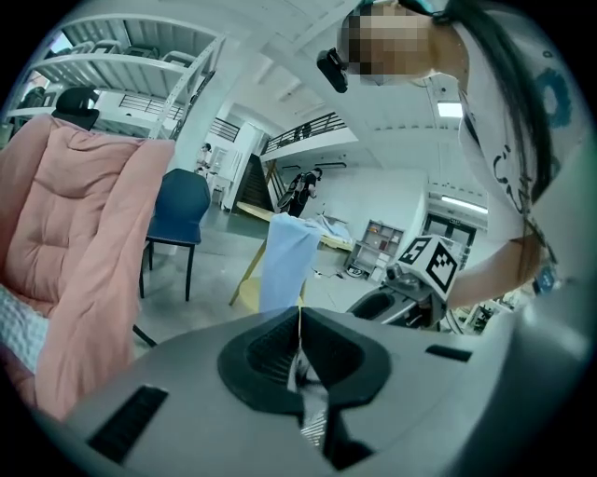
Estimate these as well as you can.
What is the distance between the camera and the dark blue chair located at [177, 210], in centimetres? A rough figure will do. 88
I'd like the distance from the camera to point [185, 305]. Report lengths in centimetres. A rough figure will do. 75
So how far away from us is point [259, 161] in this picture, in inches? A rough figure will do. 240
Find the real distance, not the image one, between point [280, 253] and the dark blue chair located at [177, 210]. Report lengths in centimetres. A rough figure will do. 103
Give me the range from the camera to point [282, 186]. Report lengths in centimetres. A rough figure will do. 463
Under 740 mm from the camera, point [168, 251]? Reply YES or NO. NO
